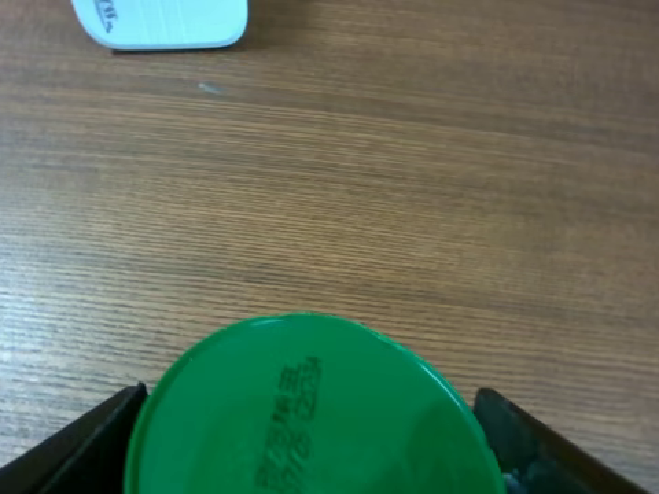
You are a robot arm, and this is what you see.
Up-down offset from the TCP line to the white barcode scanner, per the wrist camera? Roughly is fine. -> Up 3 in.
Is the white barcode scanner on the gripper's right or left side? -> Left.
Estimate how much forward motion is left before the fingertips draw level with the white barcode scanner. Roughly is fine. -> 8 in.
